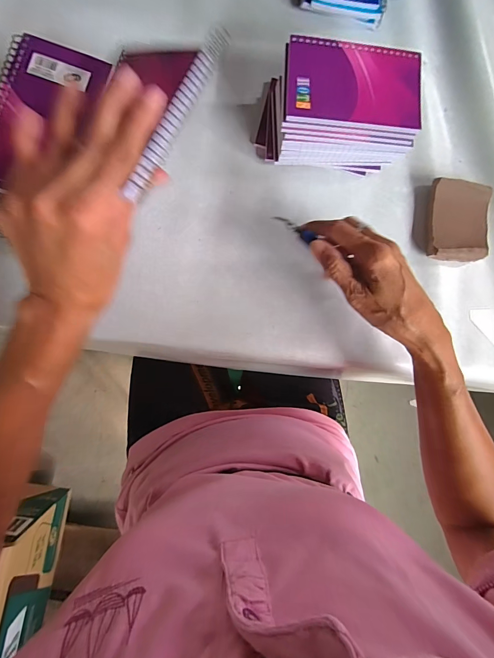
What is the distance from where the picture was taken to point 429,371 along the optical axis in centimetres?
27.4

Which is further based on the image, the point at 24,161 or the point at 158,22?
the point at 158,22

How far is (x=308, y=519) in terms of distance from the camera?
238 millimetres

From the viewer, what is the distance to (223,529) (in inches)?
9.50

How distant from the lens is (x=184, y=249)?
14.32 inches

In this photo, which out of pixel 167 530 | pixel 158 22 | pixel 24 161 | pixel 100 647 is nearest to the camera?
pixel 100 647

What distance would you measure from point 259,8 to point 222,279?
320 millimetres

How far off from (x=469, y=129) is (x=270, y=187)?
0.820ft

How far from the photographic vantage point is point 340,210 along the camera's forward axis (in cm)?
38.0

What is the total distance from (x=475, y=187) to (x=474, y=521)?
0.34 meters

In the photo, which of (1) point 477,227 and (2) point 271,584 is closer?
(2) point 271,584

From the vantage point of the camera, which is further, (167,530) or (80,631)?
(167,530)

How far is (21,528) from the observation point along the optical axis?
2.635ft

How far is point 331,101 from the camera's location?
31.0cm

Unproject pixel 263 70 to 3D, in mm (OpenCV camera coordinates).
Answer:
(18, -295, 380)

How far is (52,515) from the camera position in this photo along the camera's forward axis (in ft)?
3.01

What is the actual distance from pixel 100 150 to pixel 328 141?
230 mm

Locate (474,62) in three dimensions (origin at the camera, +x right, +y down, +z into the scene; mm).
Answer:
(269, -316, 390)

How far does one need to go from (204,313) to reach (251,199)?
13.6 cm

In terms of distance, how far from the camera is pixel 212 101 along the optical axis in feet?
1.23

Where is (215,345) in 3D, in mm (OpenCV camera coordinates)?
(-34, 18, 361)

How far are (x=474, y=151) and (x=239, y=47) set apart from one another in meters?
0.30

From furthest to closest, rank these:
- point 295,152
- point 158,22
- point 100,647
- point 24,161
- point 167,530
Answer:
1. point 158,22
2. point 295,152
3. point 167,530
4. point 24,161
5. point 100,647
